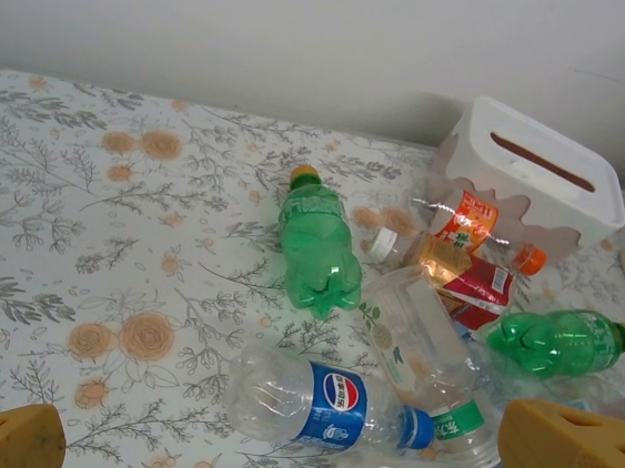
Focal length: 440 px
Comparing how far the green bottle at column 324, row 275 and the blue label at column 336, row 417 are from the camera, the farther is the green bottle.
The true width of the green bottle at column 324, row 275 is 5.8 centimeters.
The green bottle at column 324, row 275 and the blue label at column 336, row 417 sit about 10.4 centimeters from each other.
